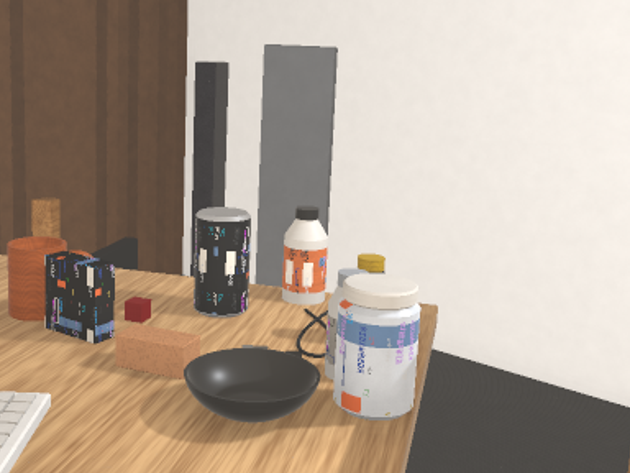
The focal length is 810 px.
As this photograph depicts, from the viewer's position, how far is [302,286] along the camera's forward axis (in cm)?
102.2

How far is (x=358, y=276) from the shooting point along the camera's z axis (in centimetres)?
74.0

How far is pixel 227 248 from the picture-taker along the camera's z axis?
3.083ft

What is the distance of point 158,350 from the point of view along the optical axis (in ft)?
2.571
